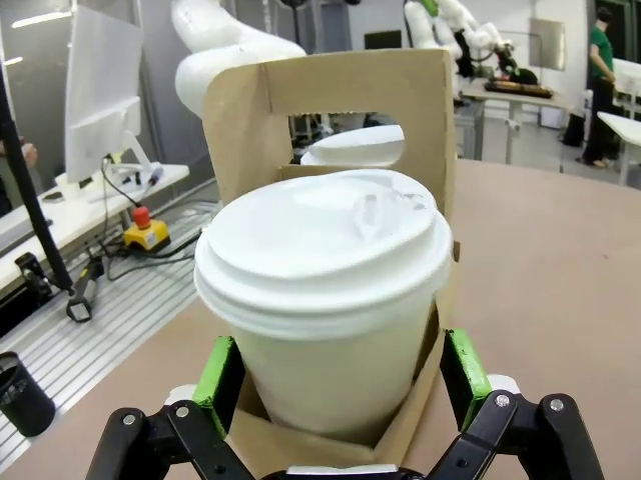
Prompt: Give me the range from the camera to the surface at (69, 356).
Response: 49.6 cm

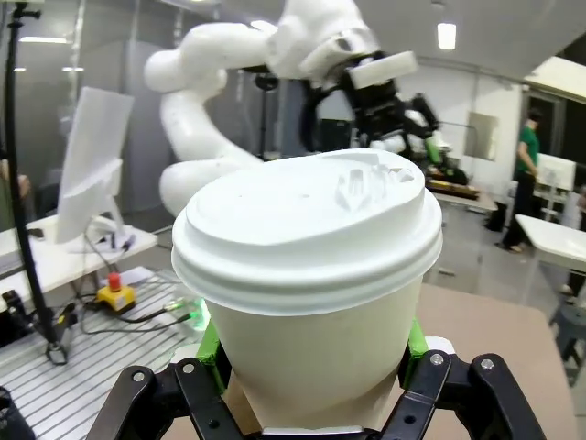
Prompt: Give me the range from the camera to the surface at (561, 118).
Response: 443.2 cm

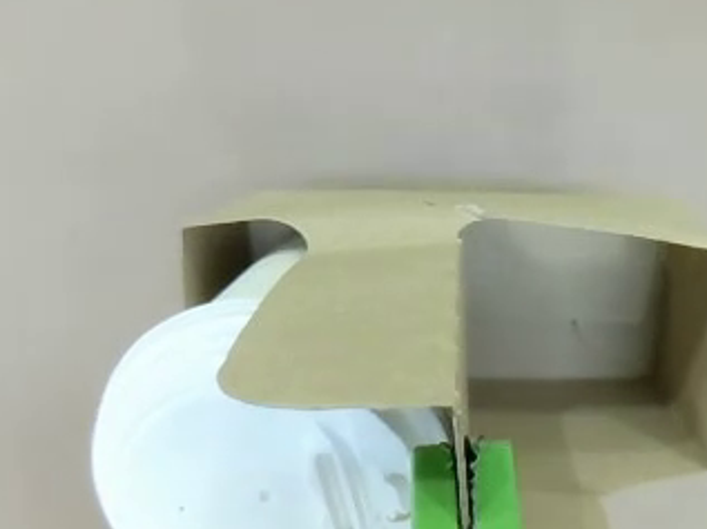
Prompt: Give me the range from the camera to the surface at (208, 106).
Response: 46.1 cm

